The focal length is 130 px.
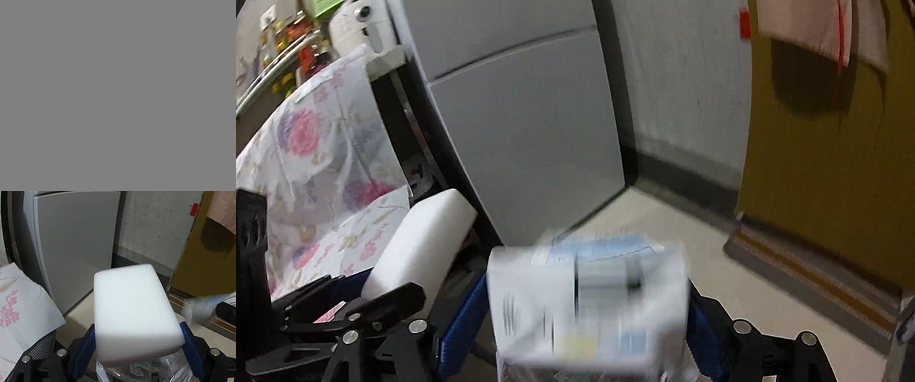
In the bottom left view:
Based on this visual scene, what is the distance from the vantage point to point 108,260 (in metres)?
0.893

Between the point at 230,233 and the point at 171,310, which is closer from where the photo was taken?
the point at 171,310

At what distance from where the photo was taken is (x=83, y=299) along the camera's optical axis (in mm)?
817

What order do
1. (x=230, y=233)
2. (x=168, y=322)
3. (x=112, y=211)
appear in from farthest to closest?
(x=112, y=211) → (x=230, y=233) → (x=168, y=322)

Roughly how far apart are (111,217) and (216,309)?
723mm

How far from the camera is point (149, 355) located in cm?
8.6

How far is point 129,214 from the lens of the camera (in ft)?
2.551

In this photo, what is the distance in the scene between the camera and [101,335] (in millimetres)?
99

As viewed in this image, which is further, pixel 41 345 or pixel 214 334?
pixel 214 334

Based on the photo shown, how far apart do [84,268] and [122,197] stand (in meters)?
0.515

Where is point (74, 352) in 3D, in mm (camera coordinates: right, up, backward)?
(-30, -42, -77)

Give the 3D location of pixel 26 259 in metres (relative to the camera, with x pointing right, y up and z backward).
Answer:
(-0.435, 0.128, -0.515)

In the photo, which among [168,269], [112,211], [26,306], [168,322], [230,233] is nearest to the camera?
[168,322]

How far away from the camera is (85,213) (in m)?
0.514

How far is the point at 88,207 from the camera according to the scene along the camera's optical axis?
51.1cm

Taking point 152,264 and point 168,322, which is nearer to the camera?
point 168,322

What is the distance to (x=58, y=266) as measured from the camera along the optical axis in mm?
529

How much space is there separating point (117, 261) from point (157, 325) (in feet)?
3.158

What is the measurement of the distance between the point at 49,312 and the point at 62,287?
0.463 meters

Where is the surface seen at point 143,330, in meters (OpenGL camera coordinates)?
(0.019, -0.033, -0.097)

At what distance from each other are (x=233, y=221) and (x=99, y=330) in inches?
25.70

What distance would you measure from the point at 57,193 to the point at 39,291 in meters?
0.368

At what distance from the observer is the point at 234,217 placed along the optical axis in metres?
0.355
